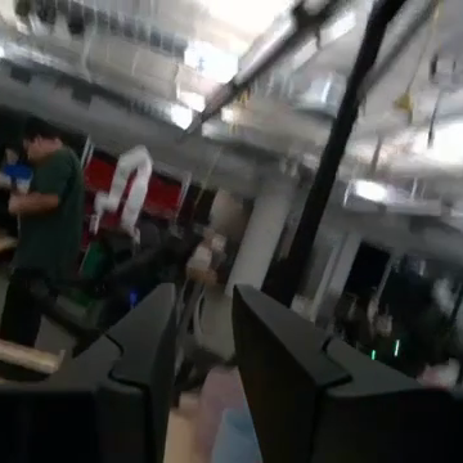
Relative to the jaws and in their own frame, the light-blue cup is 5.7 cm to the right, 31.2 cm down and 25.2 cm forward.
